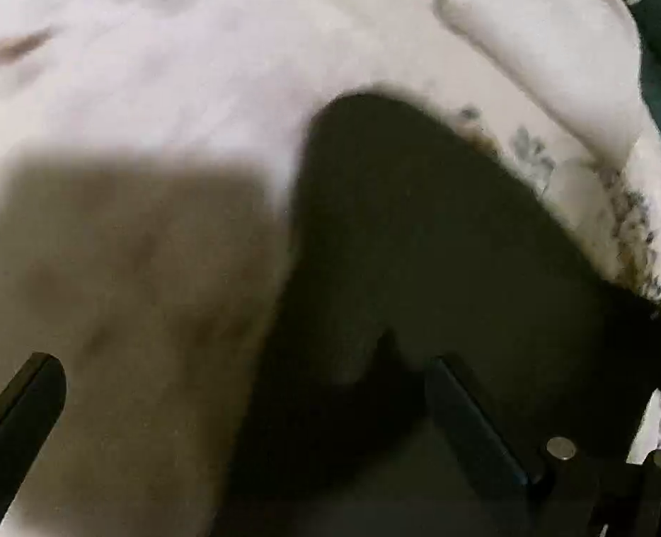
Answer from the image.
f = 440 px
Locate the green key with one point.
Not in the image

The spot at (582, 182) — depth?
Around 305 mm

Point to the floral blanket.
(115, 31)

